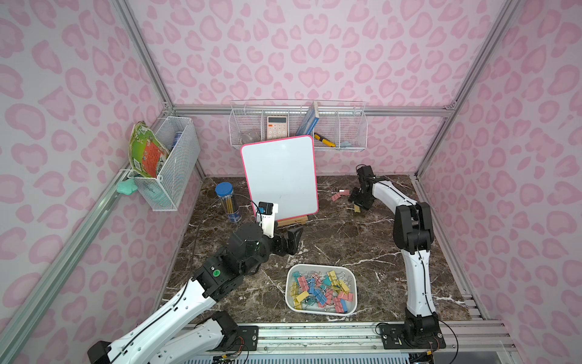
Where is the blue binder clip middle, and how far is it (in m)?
(319, 296), 0.789 m
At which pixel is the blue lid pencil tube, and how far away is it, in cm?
(225, 190), 90.7 cm
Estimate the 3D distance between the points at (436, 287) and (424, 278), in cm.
29.5
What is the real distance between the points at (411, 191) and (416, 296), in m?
0.64
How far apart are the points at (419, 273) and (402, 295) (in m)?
0.25
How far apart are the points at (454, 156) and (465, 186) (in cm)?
14.3
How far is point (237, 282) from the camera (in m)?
0.50
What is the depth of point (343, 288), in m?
0.80
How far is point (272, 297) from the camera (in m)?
0.83
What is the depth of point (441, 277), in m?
0.88
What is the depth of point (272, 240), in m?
0.60
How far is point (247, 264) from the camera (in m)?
0.53
